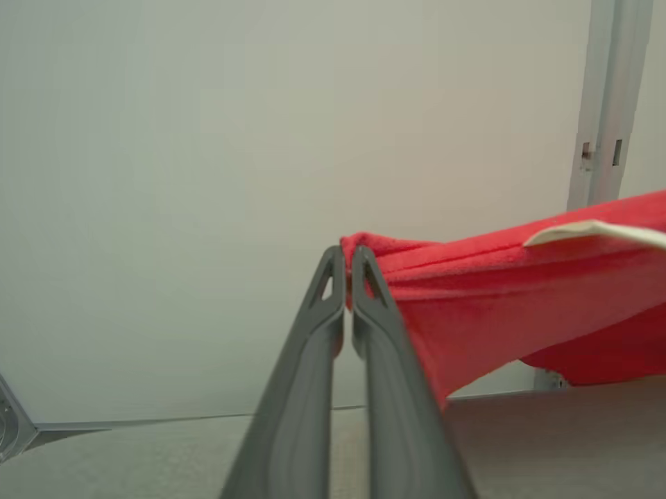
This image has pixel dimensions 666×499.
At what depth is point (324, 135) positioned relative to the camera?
41.7cm

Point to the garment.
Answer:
[583, 297]

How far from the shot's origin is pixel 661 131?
16.04 inches

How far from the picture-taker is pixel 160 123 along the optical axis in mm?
415

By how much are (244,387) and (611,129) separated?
0.667m

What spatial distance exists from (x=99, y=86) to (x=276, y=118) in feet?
0.727

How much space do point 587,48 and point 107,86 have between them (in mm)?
575

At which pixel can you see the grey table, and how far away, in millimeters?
[583,444], 222 millimeters

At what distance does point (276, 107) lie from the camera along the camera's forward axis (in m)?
0.405

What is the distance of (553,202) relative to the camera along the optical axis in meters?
0.446

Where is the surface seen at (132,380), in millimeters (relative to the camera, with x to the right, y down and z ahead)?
(-356, 235, 600)

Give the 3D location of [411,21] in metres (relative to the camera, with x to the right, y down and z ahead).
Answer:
(0.088, -0.256, 0.363)

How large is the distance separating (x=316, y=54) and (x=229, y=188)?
200mm

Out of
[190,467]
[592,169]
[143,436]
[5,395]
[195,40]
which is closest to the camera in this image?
[190,467]

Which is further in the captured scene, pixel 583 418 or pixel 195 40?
pixel 195 40

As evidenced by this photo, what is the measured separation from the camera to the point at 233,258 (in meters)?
0.491

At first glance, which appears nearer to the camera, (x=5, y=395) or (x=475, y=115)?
(x=475, y=115)

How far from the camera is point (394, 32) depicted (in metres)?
0.368

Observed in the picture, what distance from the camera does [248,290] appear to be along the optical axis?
0.512 metres
